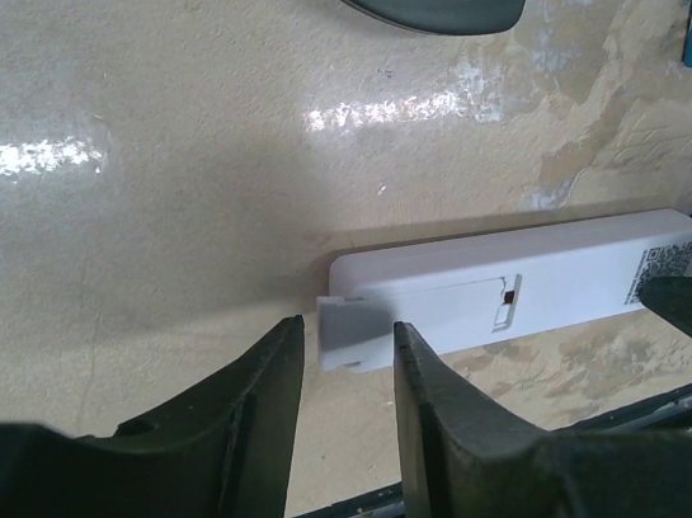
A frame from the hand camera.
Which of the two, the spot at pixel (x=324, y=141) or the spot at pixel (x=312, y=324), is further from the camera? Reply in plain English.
The spot at pixel (x=312, y=324) lies farther out.
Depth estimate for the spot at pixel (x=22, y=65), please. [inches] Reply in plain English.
It's 5 inches away.
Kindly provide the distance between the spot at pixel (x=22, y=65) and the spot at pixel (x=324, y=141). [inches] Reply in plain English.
Roughly 3 inches in a straight line.
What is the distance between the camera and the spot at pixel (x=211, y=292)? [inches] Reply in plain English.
Maybe 6 inches.
